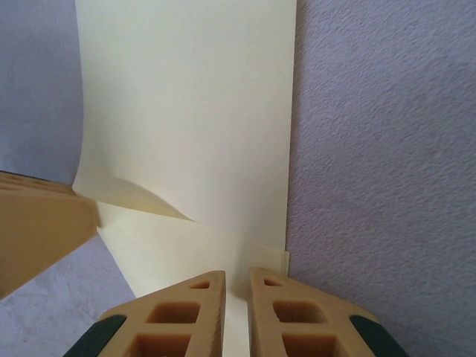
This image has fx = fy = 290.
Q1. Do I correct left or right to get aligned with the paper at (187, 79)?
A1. Left, that's it.

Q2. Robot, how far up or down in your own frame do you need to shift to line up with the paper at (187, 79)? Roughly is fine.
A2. A correction of 6 cm up.

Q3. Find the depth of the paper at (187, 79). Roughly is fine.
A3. The paper at (187, 79) sits about 10 cm away.

